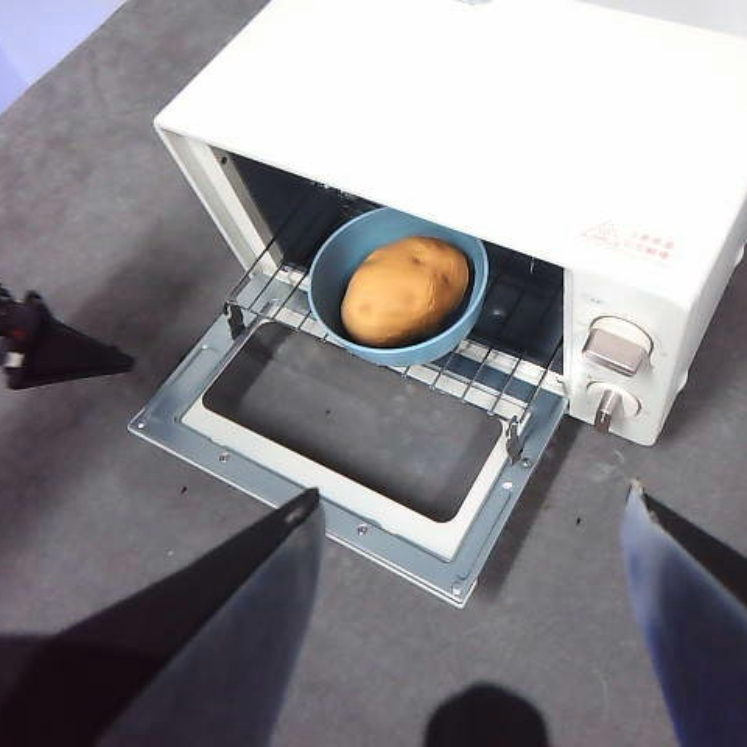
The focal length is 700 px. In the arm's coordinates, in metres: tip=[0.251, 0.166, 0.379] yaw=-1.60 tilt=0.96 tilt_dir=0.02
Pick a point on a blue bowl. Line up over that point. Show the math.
Blue bowl: at (340, 259)
Spot straight below the gripper: (501, 741)
Offset right in the picture: about -0.104 m
Offset up in the picture: about 0.271 m
Picture right, in the arm's axes = (cos(yaw), sin(yaw)) = (cos(-1.60), sin(-1.60)) = (-0.029, -1.000)
Picture up, in the arm's axes = (-sin(yaw), cos(yaw)) = (1.000, -0.029)
Move = offset right * picture right + offset up * picture up = -0.104 * (-0.029, -1.000) + 0.271 * (1.000, -0.029) = (0.274, 0.096) m
New position = tip + move = (0.251, 0.166) + (0.274, 0.096) = (0.525, 0.262) m
Length of the move = sqrt(0.274^2 + 0.096^2) = 0.290 m
Lined up to begin with (within 0.02 m)? 0.290 >= 0.02, so no
